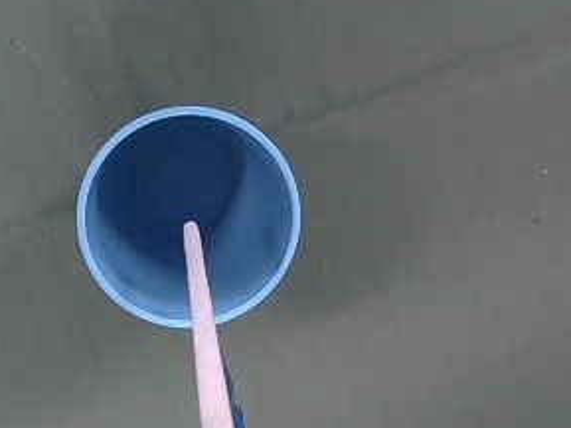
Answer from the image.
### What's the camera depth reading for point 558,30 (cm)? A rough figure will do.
44 cm

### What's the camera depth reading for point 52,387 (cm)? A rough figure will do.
43 cm

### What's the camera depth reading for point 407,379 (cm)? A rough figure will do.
45 cm

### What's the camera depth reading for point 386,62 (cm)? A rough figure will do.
43 cm

